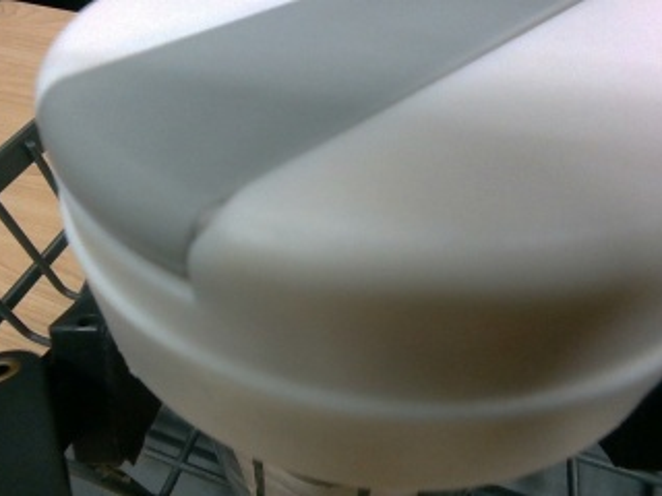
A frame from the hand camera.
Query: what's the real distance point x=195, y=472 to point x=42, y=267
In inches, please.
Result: Looks like 3.7 inches.
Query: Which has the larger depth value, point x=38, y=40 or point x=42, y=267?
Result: Point x=38, y=40 is farther.
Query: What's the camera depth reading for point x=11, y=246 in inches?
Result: The depth is 9.2 inches.
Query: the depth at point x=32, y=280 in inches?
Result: Point x=32, y=280 sits about 5.9 inches away.
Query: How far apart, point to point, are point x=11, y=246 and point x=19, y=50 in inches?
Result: 9.1 inches or so.
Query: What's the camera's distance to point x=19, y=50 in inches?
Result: The camera is 14.4 inches from point x=19, y=50.
